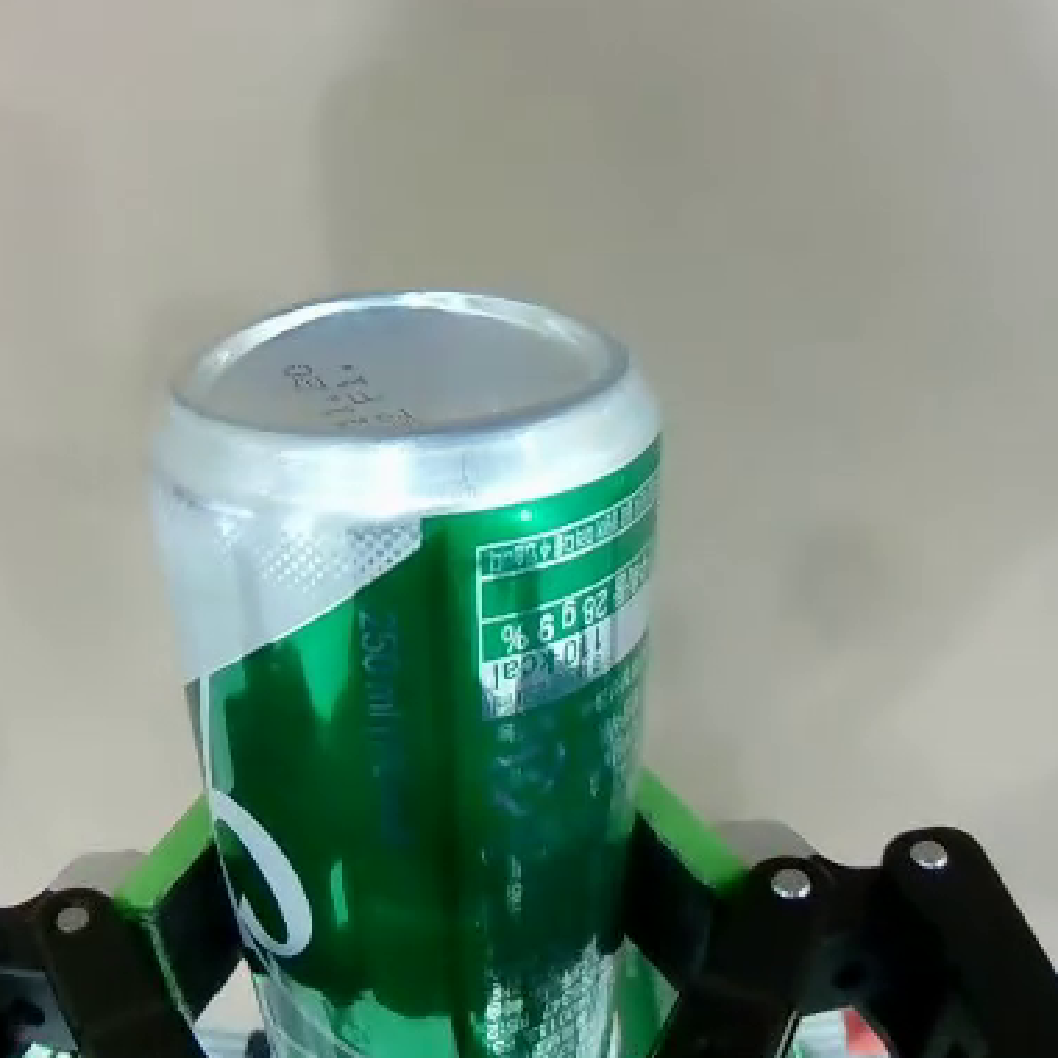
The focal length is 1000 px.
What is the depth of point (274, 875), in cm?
9.4
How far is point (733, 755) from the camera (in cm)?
26.8
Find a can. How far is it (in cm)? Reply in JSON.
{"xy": [407, 480], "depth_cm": 7.6}
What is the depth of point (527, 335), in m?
0.100
